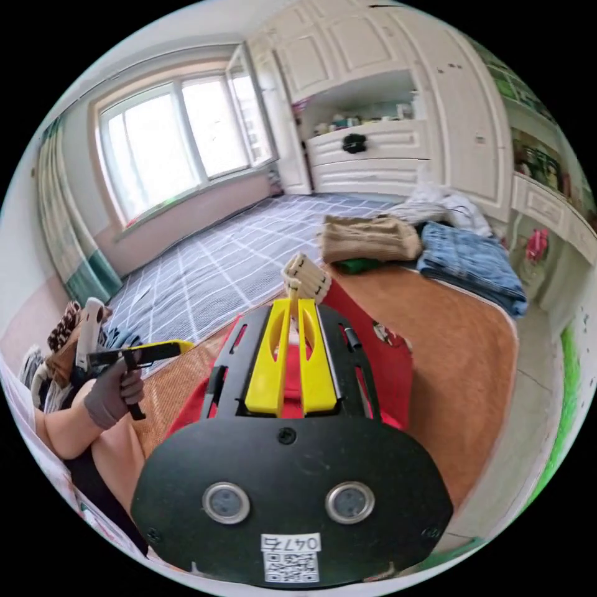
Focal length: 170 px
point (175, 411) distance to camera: 27.1 centimetres
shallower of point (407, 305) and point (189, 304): Point (407, 305)
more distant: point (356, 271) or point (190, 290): Point (190, 290)
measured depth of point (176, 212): 120.5 centimetres
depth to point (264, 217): 120.9 centimetres
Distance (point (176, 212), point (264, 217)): 85.5 centimetres
